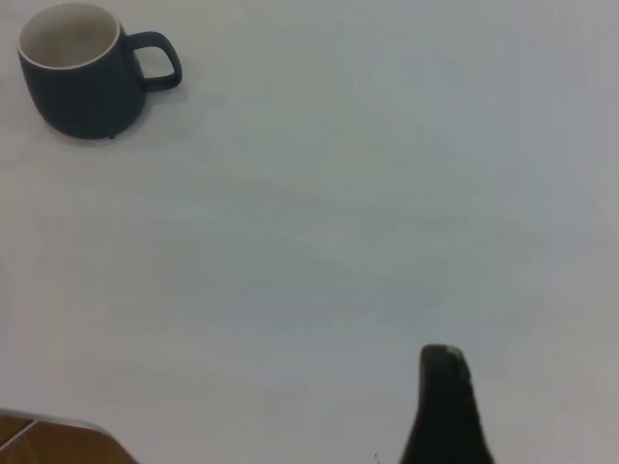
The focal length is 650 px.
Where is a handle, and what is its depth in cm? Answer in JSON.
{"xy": [151, 39], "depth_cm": 53.8}
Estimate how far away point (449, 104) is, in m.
0.601
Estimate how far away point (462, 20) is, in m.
0.657
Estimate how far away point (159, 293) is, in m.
0.493
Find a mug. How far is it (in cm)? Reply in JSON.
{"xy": [87, 83], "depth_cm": 50.8}
